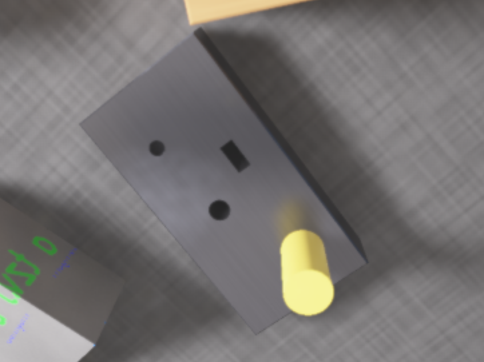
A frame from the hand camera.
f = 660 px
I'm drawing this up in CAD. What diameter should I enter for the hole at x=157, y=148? 0.005 meters.
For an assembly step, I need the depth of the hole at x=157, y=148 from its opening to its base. 0.004 meters.
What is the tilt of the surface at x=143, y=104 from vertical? 90°.
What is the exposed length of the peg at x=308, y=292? 0.028 meters.
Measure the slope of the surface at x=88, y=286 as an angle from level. 90°.
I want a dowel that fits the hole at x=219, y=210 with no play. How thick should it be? 0.007 meters.
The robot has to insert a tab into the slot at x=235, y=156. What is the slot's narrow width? 0.004 meters.
